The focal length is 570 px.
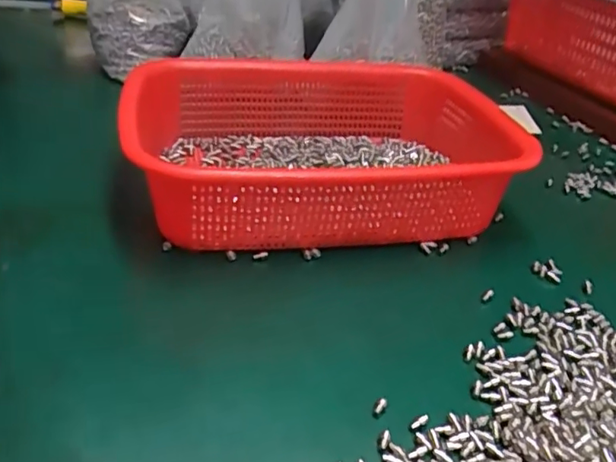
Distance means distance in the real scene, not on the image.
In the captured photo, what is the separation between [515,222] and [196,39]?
14.52 inches

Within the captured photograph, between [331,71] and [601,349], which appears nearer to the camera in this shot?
[601,349]

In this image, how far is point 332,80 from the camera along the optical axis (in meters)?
0.52

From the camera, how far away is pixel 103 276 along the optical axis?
0.37m

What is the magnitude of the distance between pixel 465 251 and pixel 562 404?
144mm

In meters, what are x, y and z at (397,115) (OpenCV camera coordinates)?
(0.084, -0.109, 0.540)

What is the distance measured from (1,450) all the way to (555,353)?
0.946ft

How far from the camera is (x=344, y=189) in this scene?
35.7cm

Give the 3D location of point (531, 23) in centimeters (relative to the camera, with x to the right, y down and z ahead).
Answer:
(27.0, -25.1, 69.3)

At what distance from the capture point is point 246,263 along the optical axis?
382mm

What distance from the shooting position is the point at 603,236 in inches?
17.73

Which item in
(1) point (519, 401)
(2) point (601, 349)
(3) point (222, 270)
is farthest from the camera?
(3) point (222, 270)

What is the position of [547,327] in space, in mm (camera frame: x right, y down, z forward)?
(145, 58, 347)

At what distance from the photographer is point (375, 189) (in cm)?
36.3

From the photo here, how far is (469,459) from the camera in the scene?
264mm

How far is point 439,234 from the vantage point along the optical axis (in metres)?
0.41

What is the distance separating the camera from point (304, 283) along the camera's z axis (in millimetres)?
382

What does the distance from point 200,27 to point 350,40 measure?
0.16 metres

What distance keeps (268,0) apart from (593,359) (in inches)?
17.34

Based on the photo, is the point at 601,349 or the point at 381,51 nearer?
the point at 601,349

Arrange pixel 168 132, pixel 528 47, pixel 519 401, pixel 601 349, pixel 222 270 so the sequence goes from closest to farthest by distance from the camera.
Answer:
pixel 519 401 → pixel 601 349 → pixel 222 270 → pixel 168 132 → pixel 528 47

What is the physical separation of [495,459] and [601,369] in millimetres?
98

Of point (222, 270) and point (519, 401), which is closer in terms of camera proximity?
point (519, 401)
